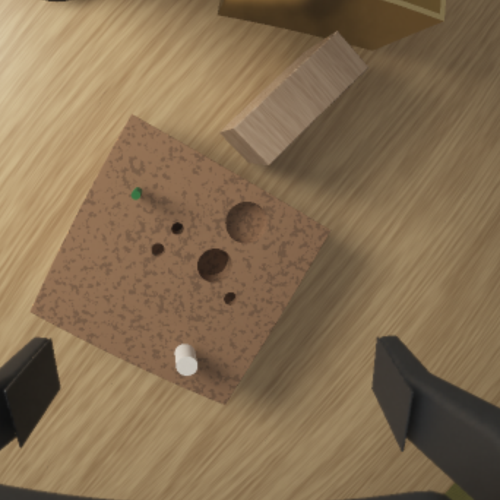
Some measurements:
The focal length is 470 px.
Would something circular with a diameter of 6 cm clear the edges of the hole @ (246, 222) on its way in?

No

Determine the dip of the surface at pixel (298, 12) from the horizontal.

90 deg

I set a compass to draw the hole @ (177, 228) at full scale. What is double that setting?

1 cm

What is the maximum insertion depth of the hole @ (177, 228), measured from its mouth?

2 cm

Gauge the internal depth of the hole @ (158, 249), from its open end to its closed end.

1 cm

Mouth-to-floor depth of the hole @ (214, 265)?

2 cm

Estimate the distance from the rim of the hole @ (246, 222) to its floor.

1 cm

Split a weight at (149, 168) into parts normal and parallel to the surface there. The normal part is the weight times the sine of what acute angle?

90 deg

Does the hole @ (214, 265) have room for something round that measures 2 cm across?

Yes

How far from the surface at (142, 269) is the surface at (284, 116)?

15 cm

